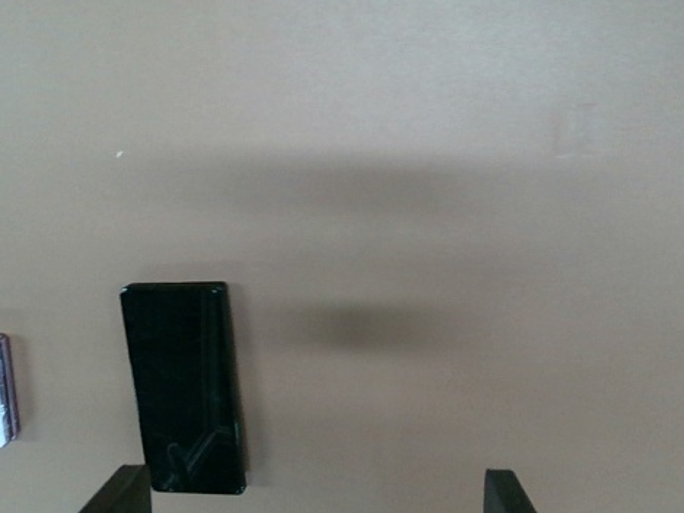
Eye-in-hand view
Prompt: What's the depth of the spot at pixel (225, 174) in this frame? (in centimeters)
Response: 35.5 cm

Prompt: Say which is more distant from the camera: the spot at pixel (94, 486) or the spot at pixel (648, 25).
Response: The spot at pixel (94, 486)

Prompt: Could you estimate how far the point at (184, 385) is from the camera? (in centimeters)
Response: 38.4 cm

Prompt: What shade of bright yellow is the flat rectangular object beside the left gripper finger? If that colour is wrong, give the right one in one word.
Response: Black

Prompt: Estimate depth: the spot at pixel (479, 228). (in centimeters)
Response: 34.8 cm

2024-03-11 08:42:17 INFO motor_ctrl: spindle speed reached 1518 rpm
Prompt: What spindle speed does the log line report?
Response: The log reports a spindle speed of 1518 rpm.

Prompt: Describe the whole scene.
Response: A glossy, dark rectangular object lies on a plain, pale beige surface with soft shadows across it. Two dark gripper fingers poke in at the bottom edge, and part of a shiny, purplish item shows at the left edge. The rest of the surface is mostly empty.

